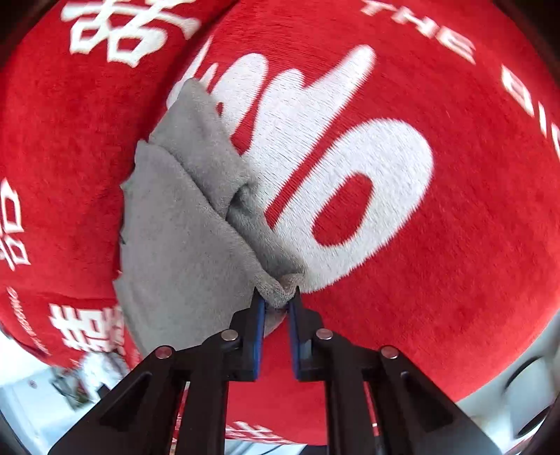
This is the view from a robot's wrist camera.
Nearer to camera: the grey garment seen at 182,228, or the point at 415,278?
the point at 415,278

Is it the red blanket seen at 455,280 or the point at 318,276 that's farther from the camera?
the point at 318,276

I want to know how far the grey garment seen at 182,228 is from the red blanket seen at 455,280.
0.209 metres

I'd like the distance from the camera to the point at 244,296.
0.148 metres

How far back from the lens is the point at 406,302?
0.107 metres

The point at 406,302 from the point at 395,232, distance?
0.043 metres

